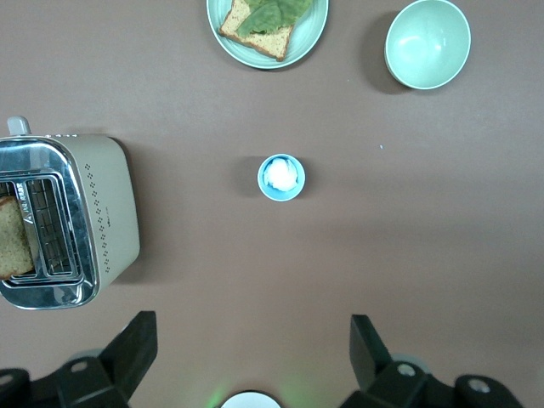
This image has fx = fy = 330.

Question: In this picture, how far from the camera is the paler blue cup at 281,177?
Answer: 58.9 cm

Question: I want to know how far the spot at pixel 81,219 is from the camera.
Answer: 45.3 cm

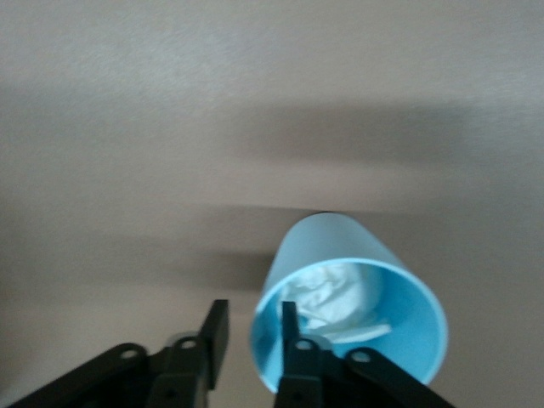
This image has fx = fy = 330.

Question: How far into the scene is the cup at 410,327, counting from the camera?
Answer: 14.9 cm

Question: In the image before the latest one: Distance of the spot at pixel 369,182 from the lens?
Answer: 62.2 cm

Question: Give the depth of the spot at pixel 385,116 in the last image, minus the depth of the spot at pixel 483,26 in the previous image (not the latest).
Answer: -38.1 cm

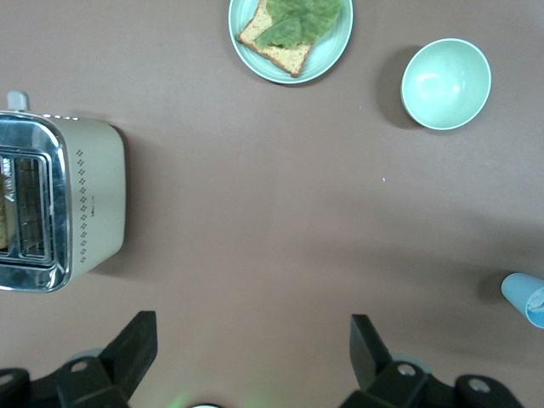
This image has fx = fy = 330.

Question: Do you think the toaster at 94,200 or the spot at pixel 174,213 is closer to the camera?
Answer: the toaster at 94,200

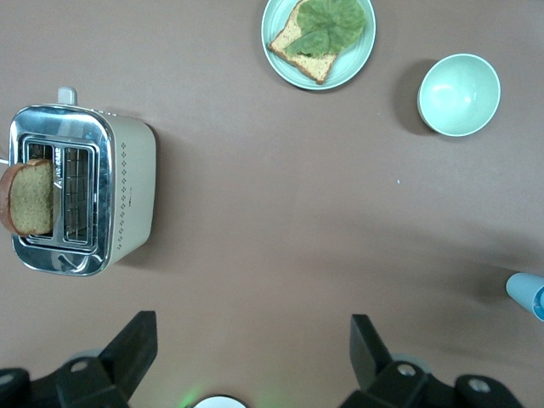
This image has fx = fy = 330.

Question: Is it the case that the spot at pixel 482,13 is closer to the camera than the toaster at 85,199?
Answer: no

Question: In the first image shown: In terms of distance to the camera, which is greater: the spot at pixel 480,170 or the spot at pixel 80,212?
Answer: the spot at pixel 480,170

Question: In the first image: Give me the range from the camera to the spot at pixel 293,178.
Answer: 58.5 cm

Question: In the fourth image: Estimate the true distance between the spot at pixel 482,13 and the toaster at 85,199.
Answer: 73.5 cm

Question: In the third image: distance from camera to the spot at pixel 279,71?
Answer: 55.4 cm

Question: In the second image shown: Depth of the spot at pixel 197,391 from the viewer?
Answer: 8.9 cm

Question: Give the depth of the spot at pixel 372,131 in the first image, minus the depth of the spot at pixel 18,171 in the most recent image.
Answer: 16.7 cm

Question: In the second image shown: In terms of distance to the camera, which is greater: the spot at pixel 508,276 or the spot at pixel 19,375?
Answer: the spot at pixel 19,375

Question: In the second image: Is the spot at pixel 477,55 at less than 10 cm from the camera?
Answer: no

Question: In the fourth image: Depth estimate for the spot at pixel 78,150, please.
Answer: 46.9 cm

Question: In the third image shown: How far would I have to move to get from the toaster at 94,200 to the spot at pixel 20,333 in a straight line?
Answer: 42.1 cm

